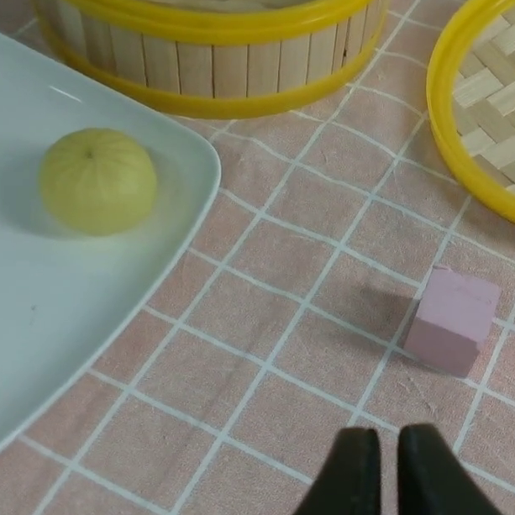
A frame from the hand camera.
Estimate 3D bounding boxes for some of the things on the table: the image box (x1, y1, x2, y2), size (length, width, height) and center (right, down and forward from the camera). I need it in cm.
- pink block: [404, 266, 501, 377]; [3.7, 3.4, 3.5]; [9.3, 3.4, 36.2] cm

